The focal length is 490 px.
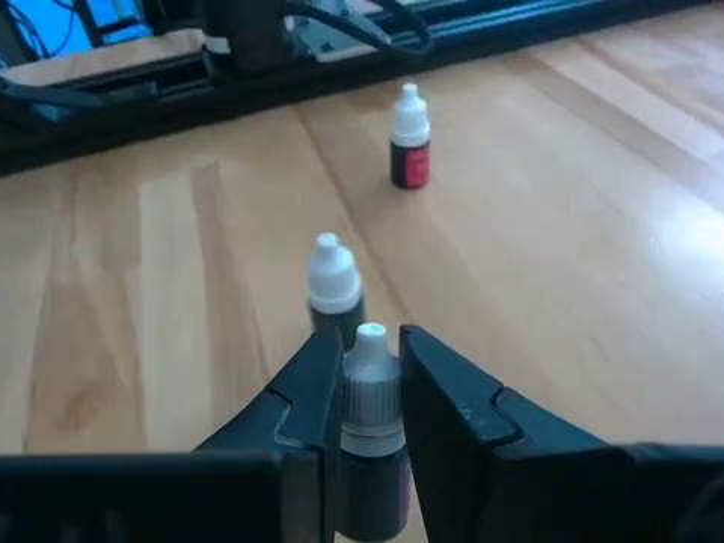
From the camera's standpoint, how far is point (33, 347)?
187 millimetres

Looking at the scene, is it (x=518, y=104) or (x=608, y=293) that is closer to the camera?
(x=608, y=293)

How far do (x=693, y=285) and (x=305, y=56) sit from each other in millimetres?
238

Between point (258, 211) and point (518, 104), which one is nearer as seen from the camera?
point (258, 211)

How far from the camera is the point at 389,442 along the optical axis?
98mm

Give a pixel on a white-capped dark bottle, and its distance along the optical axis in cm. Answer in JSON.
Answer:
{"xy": [371, 451], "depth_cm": 9.8}

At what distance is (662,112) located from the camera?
0.887 feet

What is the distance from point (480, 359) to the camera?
171 mm

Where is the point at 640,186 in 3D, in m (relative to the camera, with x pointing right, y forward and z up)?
(0.125, 0.229, 0.039)

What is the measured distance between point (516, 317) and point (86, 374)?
6.30 inches

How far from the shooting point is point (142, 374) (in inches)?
6.90

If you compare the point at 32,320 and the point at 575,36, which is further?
the point at 575,36

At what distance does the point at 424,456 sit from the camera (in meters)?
0.087

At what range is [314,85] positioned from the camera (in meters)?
0.310

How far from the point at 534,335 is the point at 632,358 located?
1.22 inches

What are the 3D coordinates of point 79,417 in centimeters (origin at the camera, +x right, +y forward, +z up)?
(-9.8, 16.5, -5.1)

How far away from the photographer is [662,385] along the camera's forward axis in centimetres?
16.0

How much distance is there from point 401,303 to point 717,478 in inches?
6.07
